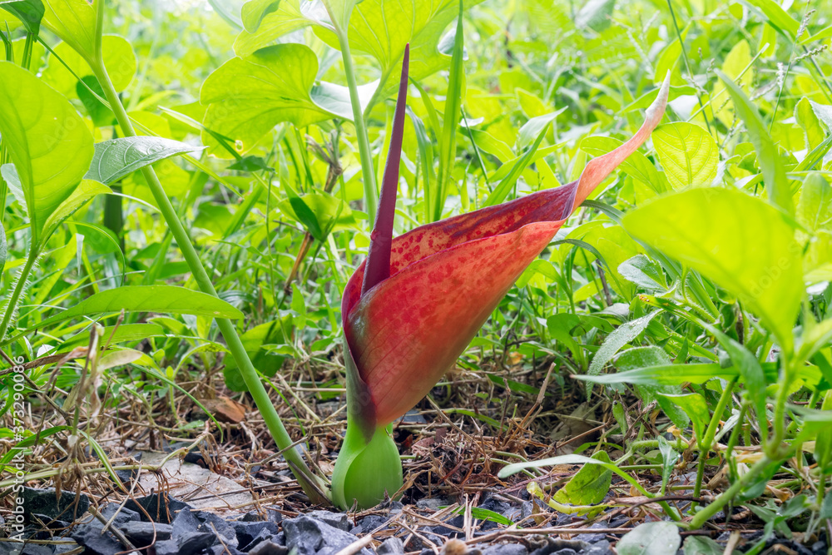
The thin green stalk at (209,289) closer than 14 cm to the lens?

Nope

Find the depth of the spot at (383,21). (in centimeters)

24.3

Say the depth of the spot at (230,4). (in centimeters)

25.6

What's the camera depth reading for the spot at (27,161)? (in centimeters)

17.6

distance camera the spot at (820,200)
(in centimeters)

15.7

How much distance lies between the spot at (230,4) and the thin green stalk at (209,289), point to point? (in centimeters)

10.8

